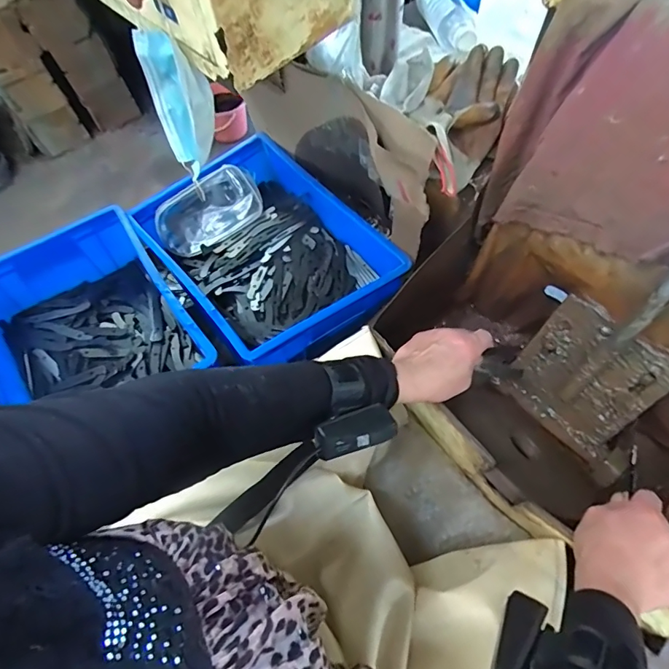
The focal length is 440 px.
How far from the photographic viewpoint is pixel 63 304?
0.799 metres

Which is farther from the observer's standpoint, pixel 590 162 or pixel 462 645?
pixel 590 162

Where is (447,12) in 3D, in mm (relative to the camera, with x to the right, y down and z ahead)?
(174, -496, 680)

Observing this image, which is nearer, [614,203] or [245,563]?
[245,563]

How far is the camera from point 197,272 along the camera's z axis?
792 mm

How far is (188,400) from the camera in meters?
0.327

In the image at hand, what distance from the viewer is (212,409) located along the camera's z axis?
334 millimetres

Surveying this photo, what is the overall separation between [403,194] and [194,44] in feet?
0.982

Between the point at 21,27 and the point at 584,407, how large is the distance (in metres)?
1.996

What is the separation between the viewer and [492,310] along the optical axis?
70.7cm

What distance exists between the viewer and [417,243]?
66.3 cm

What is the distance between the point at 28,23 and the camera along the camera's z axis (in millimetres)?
1459

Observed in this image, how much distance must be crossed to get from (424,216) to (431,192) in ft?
0.118

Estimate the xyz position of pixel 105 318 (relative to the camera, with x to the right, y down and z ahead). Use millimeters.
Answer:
(-404, -29, 777)

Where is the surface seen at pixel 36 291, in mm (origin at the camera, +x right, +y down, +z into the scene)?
(-538, -78, 796)

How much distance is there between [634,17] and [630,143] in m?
0.113

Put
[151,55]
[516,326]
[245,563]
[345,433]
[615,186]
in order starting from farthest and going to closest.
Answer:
[516,326] → [151,55] → [615,186] → [345,433] → [245,563]

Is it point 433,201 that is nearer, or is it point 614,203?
point 614,203

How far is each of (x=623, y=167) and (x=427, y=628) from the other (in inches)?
19.12

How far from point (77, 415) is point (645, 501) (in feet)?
1.577

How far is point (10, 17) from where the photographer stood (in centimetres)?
142.2

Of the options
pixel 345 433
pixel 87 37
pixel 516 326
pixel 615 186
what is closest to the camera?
pixel 345 433

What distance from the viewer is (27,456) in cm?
22.8
